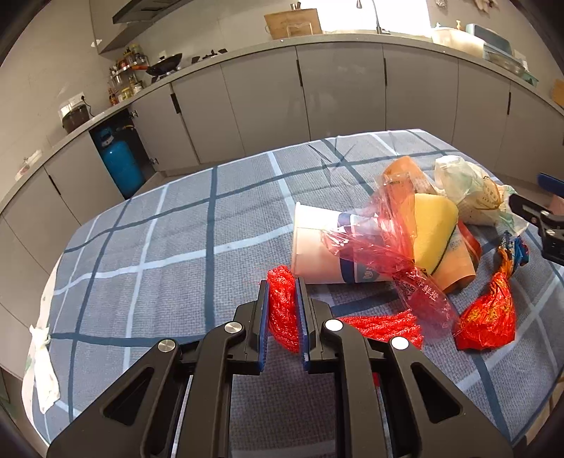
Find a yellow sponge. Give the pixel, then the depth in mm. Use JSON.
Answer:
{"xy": [434, 229], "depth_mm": 140}

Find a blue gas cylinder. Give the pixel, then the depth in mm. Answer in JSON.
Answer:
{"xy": [118, 166], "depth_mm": 1264}

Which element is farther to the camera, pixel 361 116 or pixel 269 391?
pixel 361 116

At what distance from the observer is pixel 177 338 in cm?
16.8

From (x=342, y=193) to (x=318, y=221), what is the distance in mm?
131

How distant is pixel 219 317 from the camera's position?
17.8 centimetres

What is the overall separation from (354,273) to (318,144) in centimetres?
28.6

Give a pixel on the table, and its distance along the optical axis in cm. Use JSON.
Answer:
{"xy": [159, 247], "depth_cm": 26.1}

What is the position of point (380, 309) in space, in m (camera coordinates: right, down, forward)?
(0.082, 0.063, 0.154)

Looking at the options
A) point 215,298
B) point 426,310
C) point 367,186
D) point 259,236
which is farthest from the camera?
point 367,186

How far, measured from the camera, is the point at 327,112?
1002 mm

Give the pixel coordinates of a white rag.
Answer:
[41, 370]

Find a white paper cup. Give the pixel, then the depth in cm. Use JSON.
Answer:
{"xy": [317, 247], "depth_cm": 14.3}

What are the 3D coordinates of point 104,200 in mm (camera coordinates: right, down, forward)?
(-1160, -202, 1093)

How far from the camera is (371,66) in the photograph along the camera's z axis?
75.0 centimetres

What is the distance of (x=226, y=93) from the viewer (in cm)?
103.5

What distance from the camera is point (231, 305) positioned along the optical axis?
18.6 cm

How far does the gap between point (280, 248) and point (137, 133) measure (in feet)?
5.949

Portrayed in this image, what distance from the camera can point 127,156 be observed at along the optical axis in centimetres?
132.1

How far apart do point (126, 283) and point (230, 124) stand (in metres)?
1.202

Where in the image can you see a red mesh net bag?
(282, 314)

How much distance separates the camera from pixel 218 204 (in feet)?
0.977

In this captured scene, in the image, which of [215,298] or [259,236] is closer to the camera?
[215,298]
